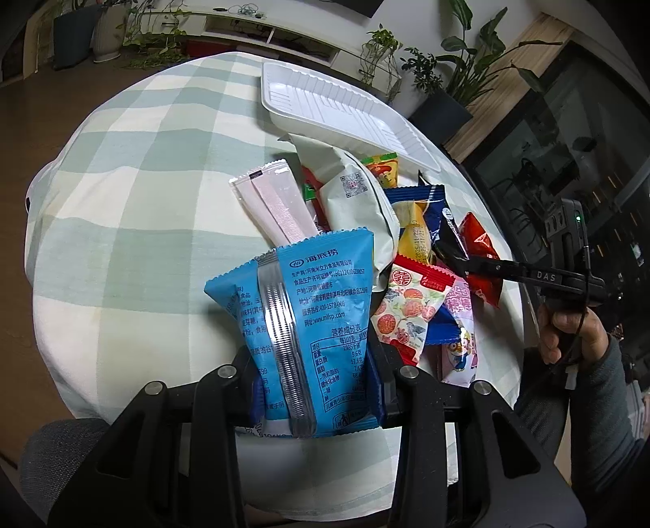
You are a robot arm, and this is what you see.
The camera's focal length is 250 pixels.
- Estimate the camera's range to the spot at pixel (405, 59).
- ~146.9 centimeters
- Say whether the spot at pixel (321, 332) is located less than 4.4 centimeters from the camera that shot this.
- No
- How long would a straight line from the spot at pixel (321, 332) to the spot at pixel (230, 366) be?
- ~3.5 centimeters
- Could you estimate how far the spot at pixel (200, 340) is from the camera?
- ~12.4 centimeters
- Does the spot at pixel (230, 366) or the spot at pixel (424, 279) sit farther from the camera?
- The spot at pixel (424, 279)
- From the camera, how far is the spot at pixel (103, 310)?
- ~10.2 centimeters
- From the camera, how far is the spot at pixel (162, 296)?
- ~12.5 centimeters
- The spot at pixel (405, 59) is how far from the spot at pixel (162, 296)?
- ~228.4 centimeters
